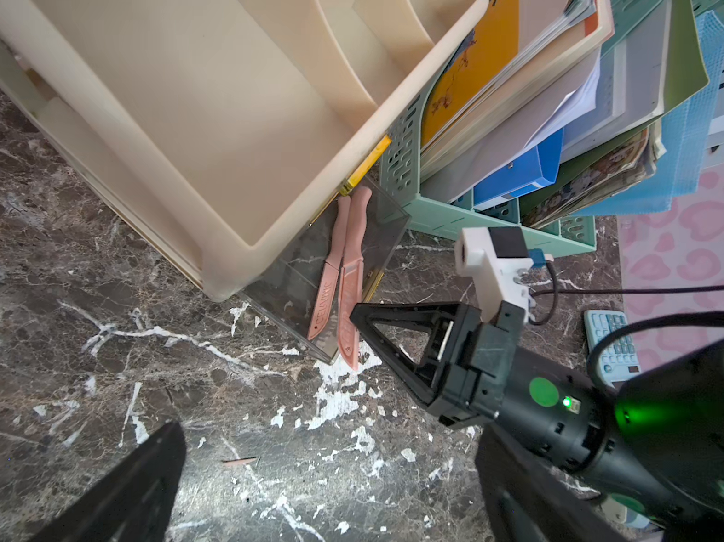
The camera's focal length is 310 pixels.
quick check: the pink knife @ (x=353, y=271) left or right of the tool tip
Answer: Right
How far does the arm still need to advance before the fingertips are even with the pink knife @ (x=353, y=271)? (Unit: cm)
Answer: 18.0 centimeters
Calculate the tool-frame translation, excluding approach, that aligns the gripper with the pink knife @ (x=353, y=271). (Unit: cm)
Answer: 2.1 centimeters right and 4.0 centimeters down
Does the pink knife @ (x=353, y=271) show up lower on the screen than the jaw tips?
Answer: No
